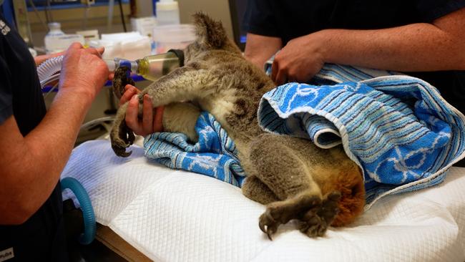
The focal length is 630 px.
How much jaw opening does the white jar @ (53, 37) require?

about 0.07 m

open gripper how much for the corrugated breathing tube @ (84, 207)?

about 0.03 m

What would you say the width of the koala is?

about 0.20 m

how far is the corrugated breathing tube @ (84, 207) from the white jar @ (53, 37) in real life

about 1.10 m

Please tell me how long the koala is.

about 0.67 m

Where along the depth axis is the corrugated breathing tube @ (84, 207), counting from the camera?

about 1.50 m

